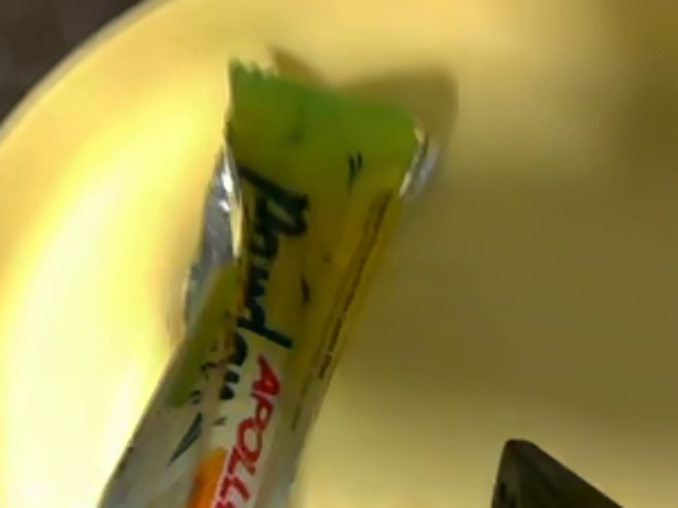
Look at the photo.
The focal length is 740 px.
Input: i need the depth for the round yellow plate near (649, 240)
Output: 13.8 centimeters
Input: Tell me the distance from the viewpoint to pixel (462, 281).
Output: 13.9 centimeters
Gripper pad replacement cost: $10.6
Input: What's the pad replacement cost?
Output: $10.6
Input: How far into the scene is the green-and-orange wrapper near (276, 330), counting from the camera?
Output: 11.8 centimeters
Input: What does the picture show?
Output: A shiny green and yellow wrapper with dark and red lettering lies on a round yellow surface, with a dark tip poking in at the bottom edge.
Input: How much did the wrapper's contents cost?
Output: The photo doesn't show a price, so I can't tell.
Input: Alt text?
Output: Blurry close-up of a shiny snack wrapper on a yellow plate.
